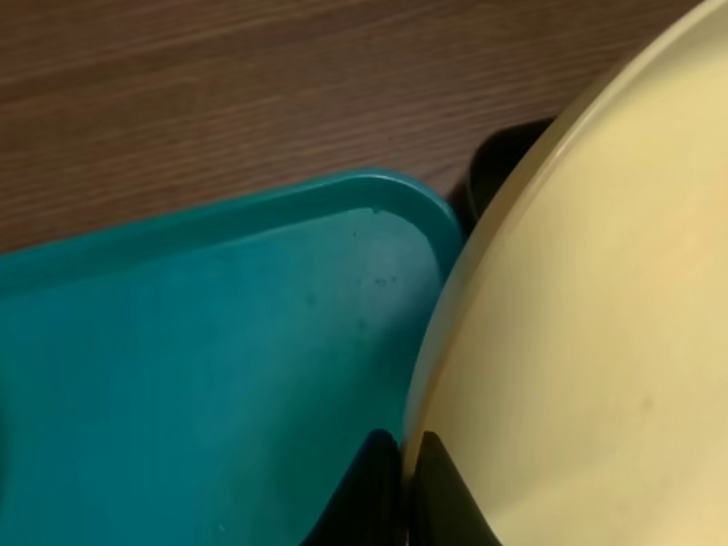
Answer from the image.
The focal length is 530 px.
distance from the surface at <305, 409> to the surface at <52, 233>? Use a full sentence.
distance from the surface at <305, 409> to the surface at <52, 233> is roughly 144 millimeters
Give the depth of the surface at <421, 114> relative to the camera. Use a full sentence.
The z-distance from the camera to the surface at <421, 114> is 266 millimeters.
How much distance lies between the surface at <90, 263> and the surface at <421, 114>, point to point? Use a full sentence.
The real-world distance between the surface at <90, 263> and the surface at <421, 114> is approximately 172 millimeters.
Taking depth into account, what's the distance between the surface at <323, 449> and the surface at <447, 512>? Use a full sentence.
The straight-line distance between the surface at <323, 449> and the surface at <447, 512> is 186 millimeters.
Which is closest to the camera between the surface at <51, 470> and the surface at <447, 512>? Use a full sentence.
Of the surface at <51, 470> and the surface at <447, 512>, the lower depth value goes to the surface at <447, 512>.
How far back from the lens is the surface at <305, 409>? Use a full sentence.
The camera is separated from the surface at <305, 409> by 244 millimeters.
